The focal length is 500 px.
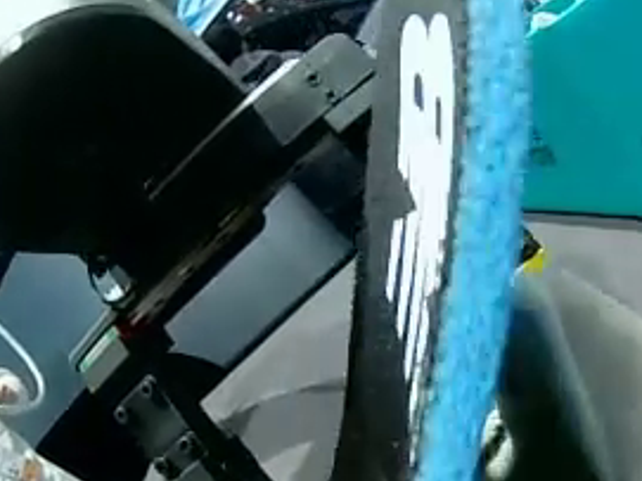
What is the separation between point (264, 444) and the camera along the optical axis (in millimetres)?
465

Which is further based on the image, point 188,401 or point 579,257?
point 579,257

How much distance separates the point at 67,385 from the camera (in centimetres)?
247.4

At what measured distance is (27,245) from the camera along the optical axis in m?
0.115

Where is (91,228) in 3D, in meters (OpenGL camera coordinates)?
(-0.064, 0.006, -0.131)

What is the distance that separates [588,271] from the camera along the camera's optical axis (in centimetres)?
29.2

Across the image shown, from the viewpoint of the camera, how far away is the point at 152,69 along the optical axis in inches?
4.03

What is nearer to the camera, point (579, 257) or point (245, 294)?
point (579, 257)

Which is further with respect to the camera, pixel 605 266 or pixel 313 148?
pixel 605 266

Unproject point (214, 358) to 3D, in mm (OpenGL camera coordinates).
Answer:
(-572, -614, -2578)

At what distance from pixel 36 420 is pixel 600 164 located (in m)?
3.015

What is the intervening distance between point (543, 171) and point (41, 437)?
9.801 ft

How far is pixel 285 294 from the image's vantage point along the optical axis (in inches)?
102.88

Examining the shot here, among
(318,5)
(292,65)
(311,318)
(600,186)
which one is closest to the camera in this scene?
(292,65)

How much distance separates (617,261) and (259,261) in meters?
2.364

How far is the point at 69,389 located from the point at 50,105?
2861 mm

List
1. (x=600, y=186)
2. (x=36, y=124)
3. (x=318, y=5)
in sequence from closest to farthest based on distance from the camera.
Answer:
(x=36, y=124) < (x=600, y=186) < (x=318, y=5)

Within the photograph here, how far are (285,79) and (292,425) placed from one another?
391mm

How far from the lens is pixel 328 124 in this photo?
0.126m

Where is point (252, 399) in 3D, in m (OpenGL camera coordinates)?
(-0.092, -0.207, -0.635)

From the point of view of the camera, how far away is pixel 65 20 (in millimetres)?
77

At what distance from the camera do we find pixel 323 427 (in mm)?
401
